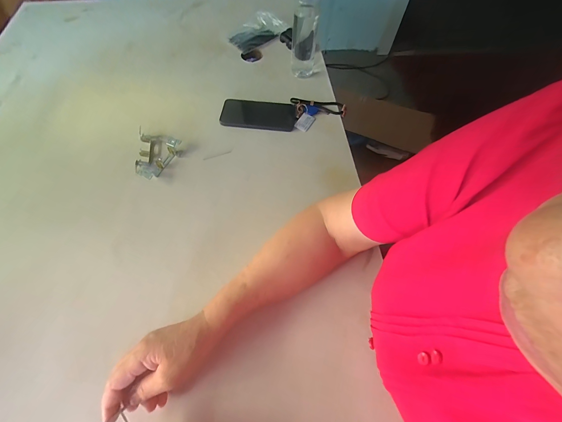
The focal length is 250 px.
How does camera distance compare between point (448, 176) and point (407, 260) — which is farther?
point (407, 260)

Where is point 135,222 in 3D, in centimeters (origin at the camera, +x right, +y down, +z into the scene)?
(-26.1, 2.1, 44.5)

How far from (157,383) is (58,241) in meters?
0.312

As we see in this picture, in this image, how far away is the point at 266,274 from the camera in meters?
0.346

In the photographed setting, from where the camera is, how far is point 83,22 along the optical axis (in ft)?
2.447

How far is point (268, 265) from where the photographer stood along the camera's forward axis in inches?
13.66

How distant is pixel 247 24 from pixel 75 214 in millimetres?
685

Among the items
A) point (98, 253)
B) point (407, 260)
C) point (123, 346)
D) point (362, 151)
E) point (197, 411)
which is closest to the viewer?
point (407, 260)

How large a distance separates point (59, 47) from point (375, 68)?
2.111 metres

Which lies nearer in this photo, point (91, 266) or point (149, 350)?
point (149, 350)

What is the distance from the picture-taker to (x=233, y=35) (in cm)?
71.4

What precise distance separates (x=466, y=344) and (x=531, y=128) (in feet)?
0.579

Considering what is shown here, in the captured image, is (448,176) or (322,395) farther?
(322,395)

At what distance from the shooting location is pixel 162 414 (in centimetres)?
32.3

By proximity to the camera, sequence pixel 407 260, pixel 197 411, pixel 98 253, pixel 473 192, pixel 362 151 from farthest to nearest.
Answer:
pixel 362 151
pixel 98 253
pixel 197 411
pixel 407 260
pixel 473 192

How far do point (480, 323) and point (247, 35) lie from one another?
2.667 ft

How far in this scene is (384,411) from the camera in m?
0.327

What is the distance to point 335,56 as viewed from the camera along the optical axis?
87.15 inches

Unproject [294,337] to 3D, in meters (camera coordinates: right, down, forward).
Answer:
(0.019, 0.183, 0.362)

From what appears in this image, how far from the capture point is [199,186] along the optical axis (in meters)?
0.476

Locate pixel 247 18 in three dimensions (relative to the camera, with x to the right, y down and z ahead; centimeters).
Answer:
(-9.9, -57.3, 73.8)

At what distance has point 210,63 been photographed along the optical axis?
25.44 inches

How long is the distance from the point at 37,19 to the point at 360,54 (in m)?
2.222
